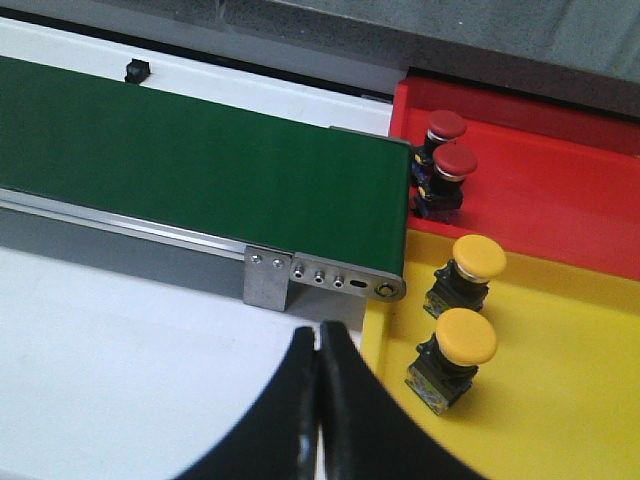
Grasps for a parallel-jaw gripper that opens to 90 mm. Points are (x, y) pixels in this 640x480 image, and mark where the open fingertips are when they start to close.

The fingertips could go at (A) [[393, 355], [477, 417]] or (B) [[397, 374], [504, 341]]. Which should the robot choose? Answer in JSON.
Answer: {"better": "B", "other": "slips"}

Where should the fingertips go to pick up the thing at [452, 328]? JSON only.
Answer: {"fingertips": [[412, 329], [494, 387]]}

